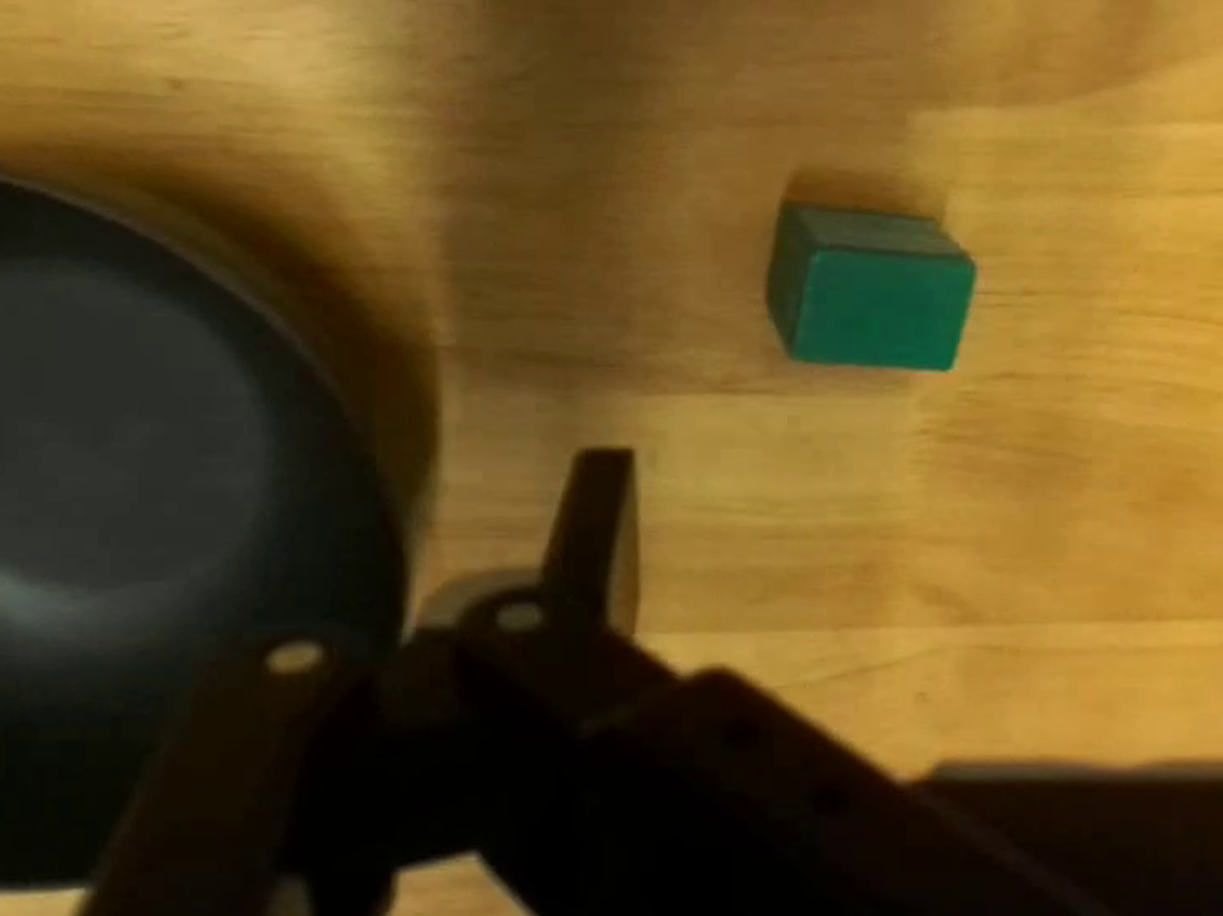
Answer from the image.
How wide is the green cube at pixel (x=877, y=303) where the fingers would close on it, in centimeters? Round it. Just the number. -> 5
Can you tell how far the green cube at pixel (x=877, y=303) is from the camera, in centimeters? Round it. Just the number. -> 28
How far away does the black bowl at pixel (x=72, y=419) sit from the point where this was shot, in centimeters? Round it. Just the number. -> 30
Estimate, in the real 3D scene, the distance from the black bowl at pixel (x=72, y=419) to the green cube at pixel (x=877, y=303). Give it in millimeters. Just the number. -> 198
